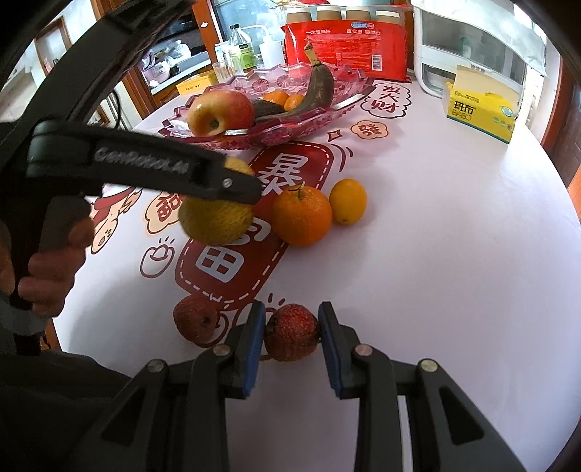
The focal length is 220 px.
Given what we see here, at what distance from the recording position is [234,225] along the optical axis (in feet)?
0.477

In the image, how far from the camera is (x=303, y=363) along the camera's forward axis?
12.7 cm

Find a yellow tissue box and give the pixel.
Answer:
(479, 113)

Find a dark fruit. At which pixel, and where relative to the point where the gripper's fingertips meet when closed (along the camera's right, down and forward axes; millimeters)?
(267,108), offset (-30, -209, 100)

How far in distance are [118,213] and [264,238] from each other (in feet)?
0.823

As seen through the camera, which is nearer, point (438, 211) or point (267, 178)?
point (438, 211)

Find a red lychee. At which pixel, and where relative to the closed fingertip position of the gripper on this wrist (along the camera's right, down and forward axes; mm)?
[291,338], offset (-1, 6, -28)

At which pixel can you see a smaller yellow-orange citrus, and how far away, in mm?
[348,200], 156 mm

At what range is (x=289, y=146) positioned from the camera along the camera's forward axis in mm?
250

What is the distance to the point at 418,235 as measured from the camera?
0.160 m

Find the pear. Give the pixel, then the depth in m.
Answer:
[218, 218], 0.138 m

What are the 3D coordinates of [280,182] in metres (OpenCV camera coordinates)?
(-0.011, -0.068, 0.217)

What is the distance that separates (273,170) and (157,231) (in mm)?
146

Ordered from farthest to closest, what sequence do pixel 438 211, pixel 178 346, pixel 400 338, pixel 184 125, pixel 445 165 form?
pixel 184 125 → pixel 445 165 → pixel 438 211 → pixel 178 346 → pixel 400 338

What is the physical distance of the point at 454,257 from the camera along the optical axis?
144 mm

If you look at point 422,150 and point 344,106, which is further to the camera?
point 422,150

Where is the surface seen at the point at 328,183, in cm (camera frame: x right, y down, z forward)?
(3.6, -6.4, 20.5)

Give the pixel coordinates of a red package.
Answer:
[349,44]

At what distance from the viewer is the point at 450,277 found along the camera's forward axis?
0.447 feet

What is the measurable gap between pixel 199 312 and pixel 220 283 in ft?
0.130

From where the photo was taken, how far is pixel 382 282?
0.146 meters

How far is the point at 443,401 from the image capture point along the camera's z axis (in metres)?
0.048

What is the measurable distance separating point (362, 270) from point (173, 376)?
13.5 cm
